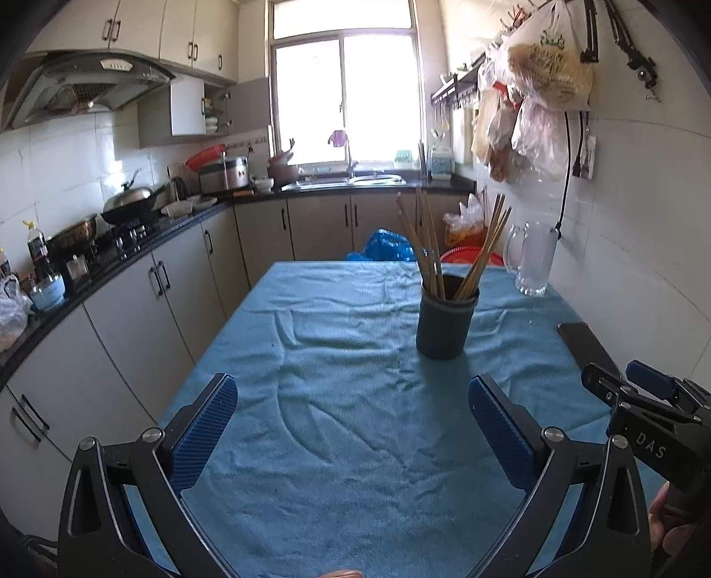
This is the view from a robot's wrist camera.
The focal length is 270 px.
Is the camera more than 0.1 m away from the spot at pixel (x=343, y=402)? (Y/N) Y
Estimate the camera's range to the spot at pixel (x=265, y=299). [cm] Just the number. 53.6
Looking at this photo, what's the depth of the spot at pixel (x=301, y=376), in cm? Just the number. 35.3
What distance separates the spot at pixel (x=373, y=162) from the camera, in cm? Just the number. 189.1
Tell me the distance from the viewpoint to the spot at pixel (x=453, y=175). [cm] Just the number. 168.2
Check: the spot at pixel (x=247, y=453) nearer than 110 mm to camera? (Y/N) N
